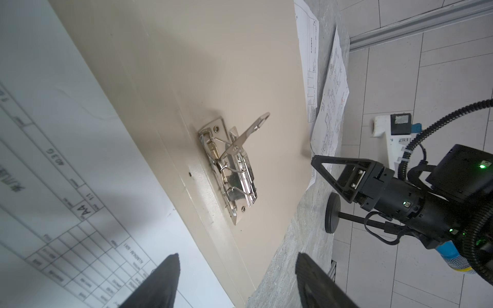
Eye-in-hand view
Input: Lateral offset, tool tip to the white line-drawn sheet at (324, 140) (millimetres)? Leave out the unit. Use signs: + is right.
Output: 214
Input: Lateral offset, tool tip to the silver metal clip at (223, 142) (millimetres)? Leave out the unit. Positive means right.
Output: -12
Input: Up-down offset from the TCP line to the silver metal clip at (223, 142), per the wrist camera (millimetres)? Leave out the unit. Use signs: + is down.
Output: -32
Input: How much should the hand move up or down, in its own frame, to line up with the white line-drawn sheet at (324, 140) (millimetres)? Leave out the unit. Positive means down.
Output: 53
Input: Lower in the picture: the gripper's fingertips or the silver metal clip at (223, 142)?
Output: the gripper's fingertips
